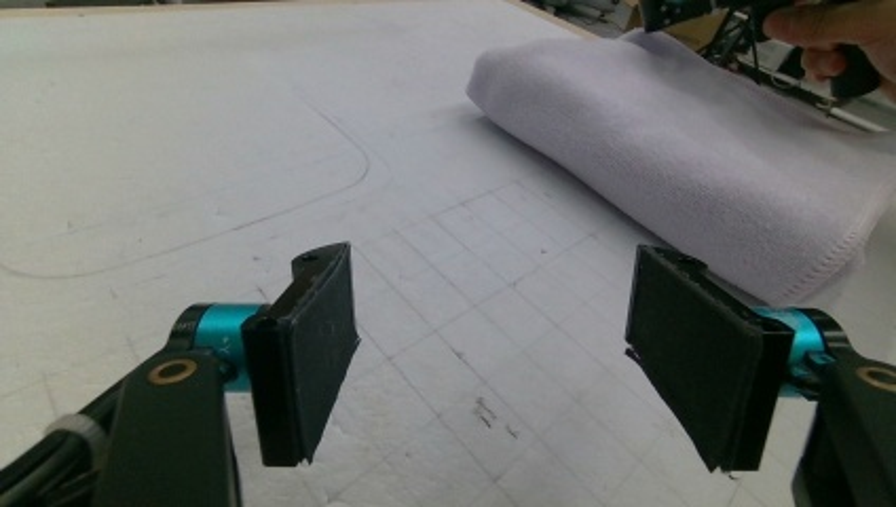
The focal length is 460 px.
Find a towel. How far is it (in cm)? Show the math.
Pixel: (751, 182)
Endpoints: (476, 63), (866, 235)
Apparent span = sqrt((866 - 476)^2 + (235 - 63)^2) = 426 px
True span: about 19.1 cm
Distance from the camera = focal length * true span / apparent span = 460 * 19.1 / 426 = 20.6 cm
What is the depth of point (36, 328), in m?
0.130
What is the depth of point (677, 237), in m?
0.205
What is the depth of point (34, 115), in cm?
20.2
